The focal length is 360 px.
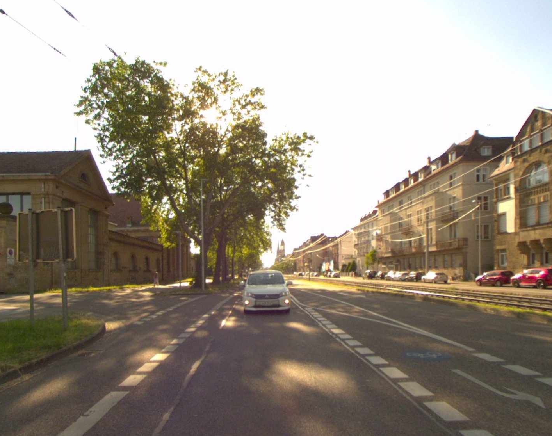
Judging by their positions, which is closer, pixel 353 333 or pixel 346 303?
pixel 353 333

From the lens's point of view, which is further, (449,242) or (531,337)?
(449,242)

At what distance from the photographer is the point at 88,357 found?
6.62 meters

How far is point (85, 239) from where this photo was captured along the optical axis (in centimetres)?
2795

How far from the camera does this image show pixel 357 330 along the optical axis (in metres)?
9.11

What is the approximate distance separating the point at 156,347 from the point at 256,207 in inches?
1142

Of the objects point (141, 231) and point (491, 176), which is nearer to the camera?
point (491, 176)

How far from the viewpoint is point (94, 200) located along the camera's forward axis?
3002 centimetres

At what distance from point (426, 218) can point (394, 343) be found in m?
52.9

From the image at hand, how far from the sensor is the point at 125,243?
121ft

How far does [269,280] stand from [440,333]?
6.84 metres

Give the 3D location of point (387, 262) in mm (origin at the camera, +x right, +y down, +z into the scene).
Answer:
(22379, 9406, 73862)

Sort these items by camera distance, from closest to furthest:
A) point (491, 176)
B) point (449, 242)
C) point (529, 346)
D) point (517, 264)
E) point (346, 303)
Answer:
point (529, 346) → point (346, 303) → point (517, 264) → point (491, 176) → point (449, 242)

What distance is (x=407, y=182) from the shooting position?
2687 inches

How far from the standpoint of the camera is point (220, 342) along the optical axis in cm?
777

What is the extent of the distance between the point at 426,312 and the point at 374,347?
601cm

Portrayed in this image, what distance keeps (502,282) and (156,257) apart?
132 ft

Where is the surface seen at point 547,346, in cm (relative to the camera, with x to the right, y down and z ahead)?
(524, 251, 698)

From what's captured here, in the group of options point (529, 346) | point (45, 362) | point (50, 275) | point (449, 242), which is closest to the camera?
point (45, 362)

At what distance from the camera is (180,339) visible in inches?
324

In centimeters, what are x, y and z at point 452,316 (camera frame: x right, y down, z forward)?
(549, 312, 1121)

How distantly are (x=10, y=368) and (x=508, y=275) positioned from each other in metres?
37.8

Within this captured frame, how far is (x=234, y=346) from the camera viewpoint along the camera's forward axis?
736 cm
